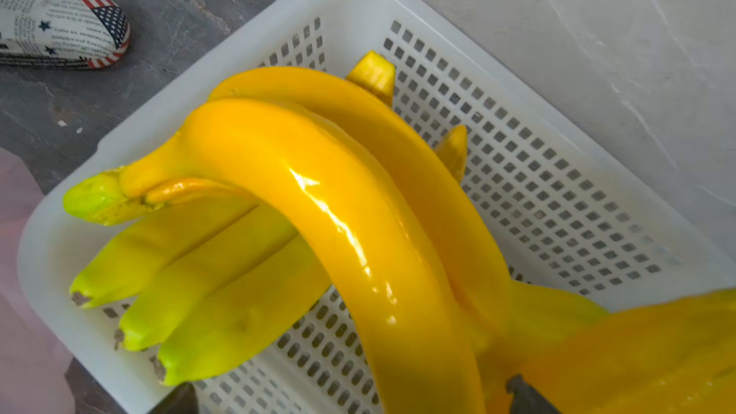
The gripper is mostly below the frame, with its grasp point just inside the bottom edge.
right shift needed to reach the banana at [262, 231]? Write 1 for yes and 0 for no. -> 0
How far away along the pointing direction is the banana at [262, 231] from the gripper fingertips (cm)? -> Still 11 centimeters.
